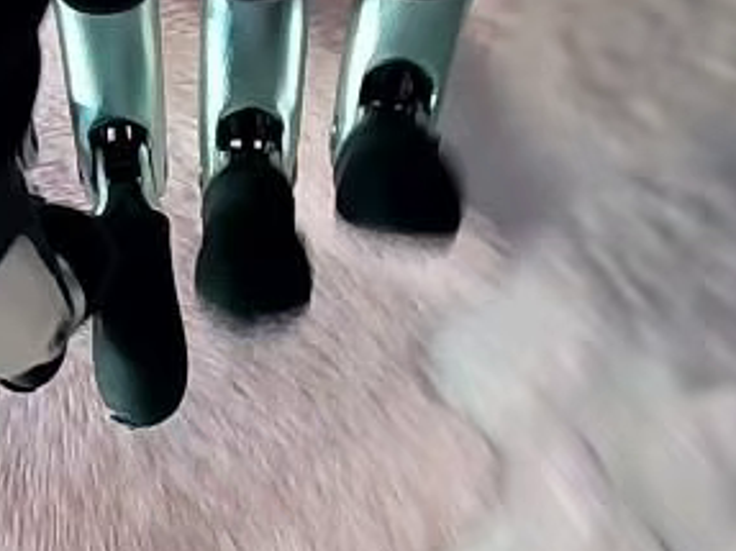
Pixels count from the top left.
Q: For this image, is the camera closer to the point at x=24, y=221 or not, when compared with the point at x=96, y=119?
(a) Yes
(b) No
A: a
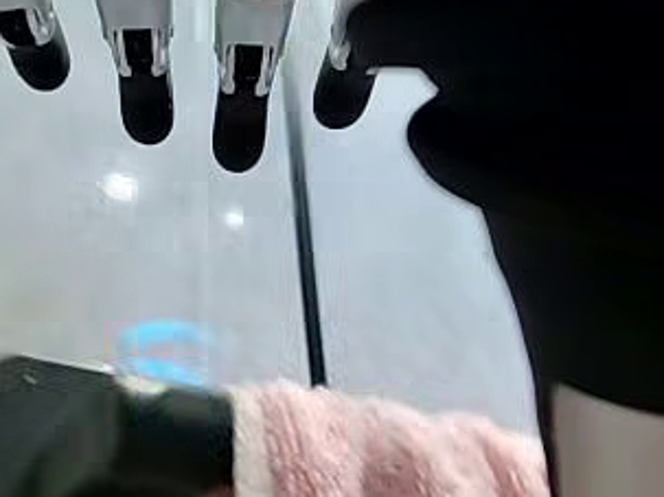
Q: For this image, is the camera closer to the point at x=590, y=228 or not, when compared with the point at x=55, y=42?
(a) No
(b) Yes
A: b
